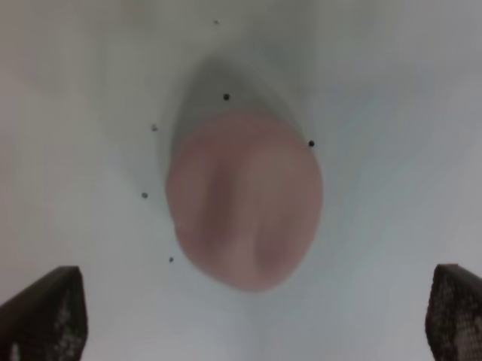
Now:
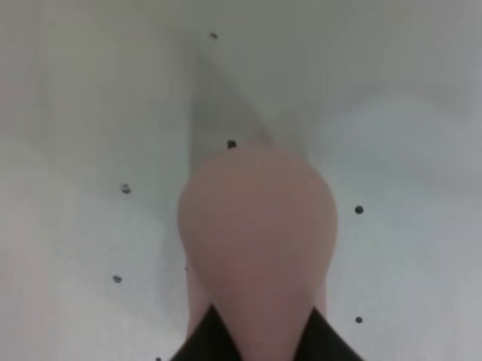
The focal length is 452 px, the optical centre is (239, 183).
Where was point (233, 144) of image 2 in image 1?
[227, 97]
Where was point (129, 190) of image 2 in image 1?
[156, 130]
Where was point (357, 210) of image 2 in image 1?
[311, 146]
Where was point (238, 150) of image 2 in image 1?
[231, 101]
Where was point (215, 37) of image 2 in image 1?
[218, 25]
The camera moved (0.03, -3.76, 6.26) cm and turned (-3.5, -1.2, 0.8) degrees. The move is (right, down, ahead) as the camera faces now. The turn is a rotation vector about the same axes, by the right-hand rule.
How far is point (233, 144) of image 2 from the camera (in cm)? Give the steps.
Match in image 1: (227, 97)
Lens distortion: small
With the camera's turn undone = (227, 97) rotated by (3.5, 1.2, -0.8) degrees = (235, 68)
Parallax in y = 68 - 144 = -76 px
Pixels from centre = 68 - 183 = -115 px
Depth = (focal length * move down - pixels from centre * move ahead) / parallax = (452 * (-3.76) - (-115) * 6.26) / (-76) = (-1699.52 - (-719.9)) / (-76) = -979.62 / (-76) = 12.9 cm
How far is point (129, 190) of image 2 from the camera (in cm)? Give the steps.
Match in image 1: (156, 130)
Lens distortion: small
With the camera's turn undone = (156, 130) rotated by (3.5, 1.2, -0.8) degrees = (164, 103)
Parallax in y = 103 - 190 = -87 px
Pixels from centre = 103 - 183 = -80 px
Depth = (focal length * move down - pixels from centre * move ahead) / parallax = (452 * (-3.76) - (-80) * 6.26) / (-87) = (-1699.52 - (-500.8)) / (-87) = -1198.72 / (-87) = 13.8 cm
